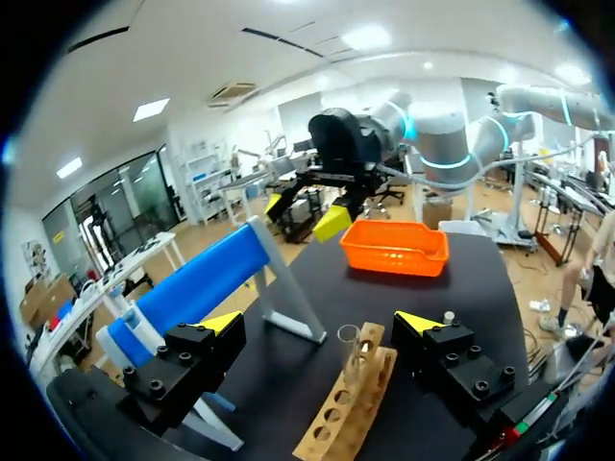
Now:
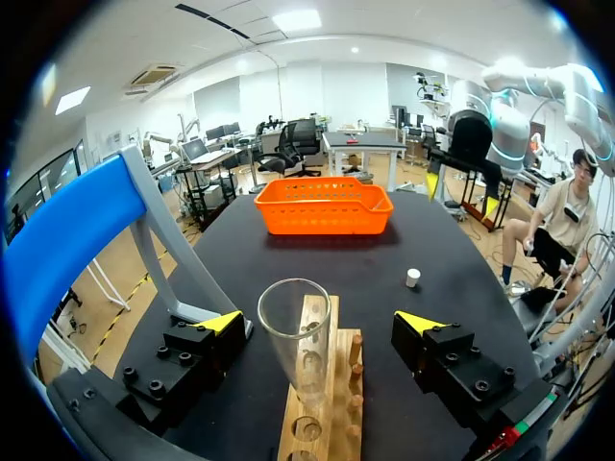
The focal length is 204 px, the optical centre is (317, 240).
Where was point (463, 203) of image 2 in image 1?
[536, 233]
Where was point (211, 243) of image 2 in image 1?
[304, 268]
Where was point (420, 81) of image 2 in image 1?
[492, 101]
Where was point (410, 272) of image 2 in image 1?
[447, 314]
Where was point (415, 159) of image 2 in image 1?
[495, 182]
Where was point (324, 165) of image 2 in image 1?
[408, 185]
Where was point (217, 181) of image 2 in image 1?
[304, 196]
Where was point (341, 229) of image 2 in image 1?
[406, 269]
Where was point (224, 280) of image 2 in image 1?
[311, 299]
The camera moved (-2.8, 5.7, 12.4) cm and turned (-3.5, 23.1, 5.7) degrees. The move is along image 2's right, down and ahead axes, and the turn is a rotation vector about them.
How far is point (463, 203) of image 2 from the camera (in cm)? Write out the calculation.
Match in image 1: (536, 233)
Lens distortion: too large to triangulate
Estimated depth ≈ 210.9 cm
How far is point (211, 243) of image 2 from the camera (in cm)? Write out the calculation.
Match in image 1: (304, 268)
Lens distortion: too large to triangulate
Estimated depth ≈ 44.8 cm
